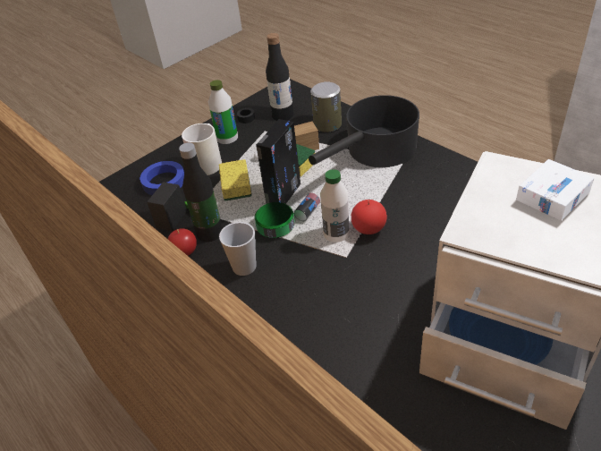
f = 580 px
Q: How far into the scene is the cup @ (x=242, y=253), counting from the camera? In m, please. Digits only.
A: 1.12
Q: Tell me how far into the scene the box @ (x=167, y=206) sits, measured from the camera. In m, please. Digits only.
A: 1.25
Q: Could you check if the can @ (x=275, y=219) is closer to the camera than 0.53 meters? True or false?
A: False.
Q: Depth to the pot @ (x=377, y=122), please. In m, please. Digits only.
A: 1.49
